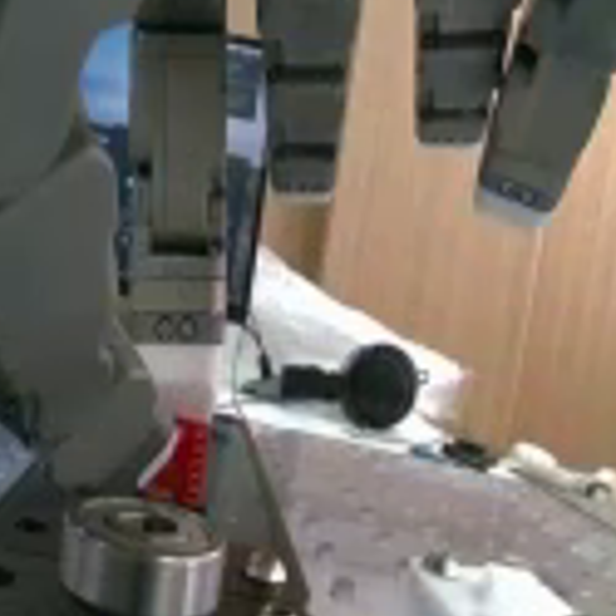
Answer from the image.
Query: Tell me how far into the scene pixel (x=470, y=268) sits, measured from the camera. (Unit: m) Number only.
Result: 2.74
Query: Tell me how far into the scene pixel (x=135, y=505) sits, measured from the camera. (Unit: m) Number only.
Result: 0.10
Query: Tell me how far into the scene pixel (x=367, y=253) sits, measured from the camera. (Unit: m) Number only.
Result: 2.63
